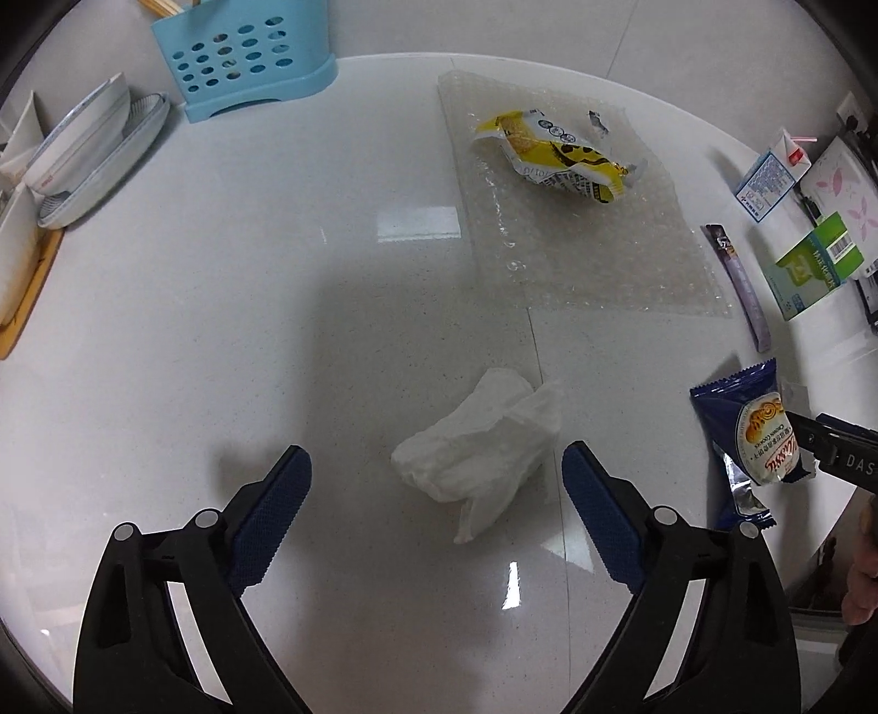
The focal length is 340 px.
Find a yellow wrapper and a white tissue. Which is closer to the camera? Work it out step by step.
Yellow wrapper: at (544, 152), depth ≈ 14.7 cm
White tissue: at (477, 455), depth ≈ 11.8 cm
Compare the depths: 11.8 < 14.7
Closer: white tissue
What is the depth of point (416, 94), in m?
0.213
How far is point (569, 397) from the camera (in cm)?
13.9
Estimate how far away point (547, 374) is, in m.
0.142
